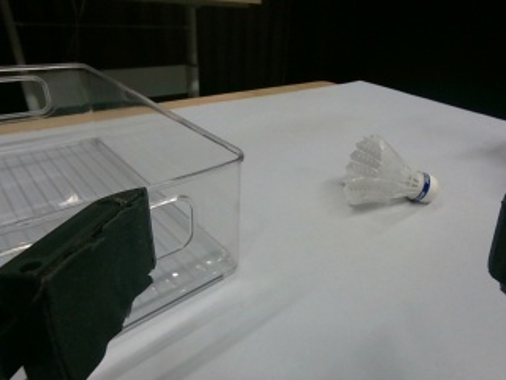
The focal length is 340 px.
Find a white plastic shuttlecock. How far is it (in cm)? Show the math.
Location: (381, 179)
Edge pixels: (389, 145), (391, 199)
Size in the image = √((391 − 389)² + (199 − 145)²) = 54 px
Physical size ≈ 4.7 cm
Depth = focal length × physical size / size in the image = 340 × 4.7 / 54 = 29.6 cm
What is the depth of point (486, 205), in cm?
32.3
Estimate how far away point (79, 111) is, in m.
0.342
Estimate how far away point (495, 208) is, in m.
0.320
